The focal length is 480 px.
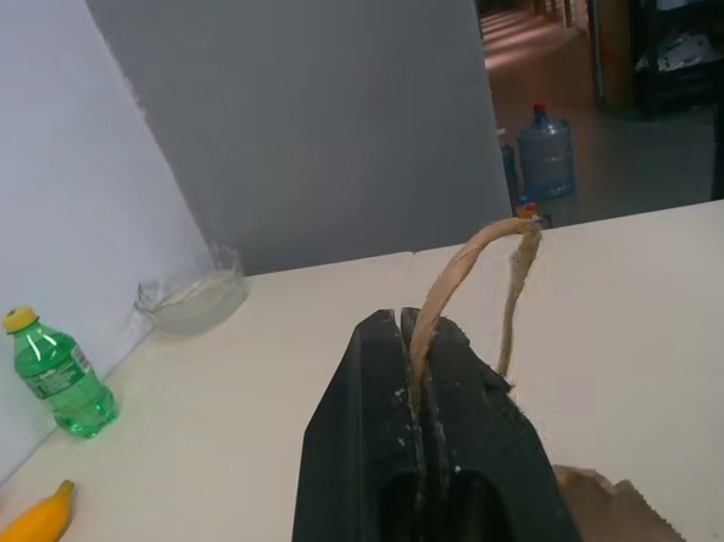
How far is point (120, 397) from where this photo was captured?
0.60 metres

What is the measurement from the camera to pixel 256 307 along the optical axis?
2.287ft

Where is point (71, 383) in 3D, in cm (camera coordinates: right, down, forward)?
(-31.3, 12.1, 51.2)

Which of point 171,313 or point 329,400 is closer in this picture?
point 329,400

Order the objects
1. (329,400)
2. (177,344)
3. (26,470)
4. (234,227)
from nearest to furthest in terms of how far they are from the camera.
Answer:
(329,400), (26,470), (177,344), (234,227)

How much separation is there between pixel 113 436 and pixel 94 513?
0.370 feet

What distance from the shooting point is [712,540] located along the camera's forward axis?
0.26 m

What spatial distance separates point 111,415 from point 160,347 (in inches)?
5.31

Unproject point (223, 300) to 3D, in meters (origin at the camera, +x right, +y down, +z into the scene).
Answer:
(-0.197, 0.042, 0.686)

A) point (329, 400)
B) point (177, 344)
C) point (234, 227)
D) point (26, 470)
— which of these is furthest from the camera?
point (234, 227)

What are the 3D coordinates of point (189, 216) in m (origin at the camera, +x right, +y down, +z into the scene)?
(-0.307, -0.098, 0.860)

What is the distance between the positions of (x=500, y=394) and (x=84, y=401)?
580 millimetres

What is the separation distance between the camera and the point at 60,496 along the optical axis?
43.6 centimetres

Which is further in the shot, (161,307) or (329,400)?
(161,307)

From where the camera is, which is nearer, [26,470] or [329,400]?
[329,400]

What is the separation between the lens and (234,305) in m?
0.70

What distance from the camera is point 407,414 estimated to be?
63 millimetres

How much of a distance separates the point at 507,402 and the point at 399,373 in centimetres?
1.5

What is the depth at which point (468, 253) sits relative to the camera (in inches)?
3.45

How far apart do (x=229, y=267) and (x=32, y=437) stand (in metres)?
0.34

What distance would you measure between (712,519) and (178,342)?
0.61 metres

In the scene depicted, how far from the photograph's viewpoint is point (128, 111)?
765 mm

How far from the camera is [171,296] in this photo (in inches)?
29.22
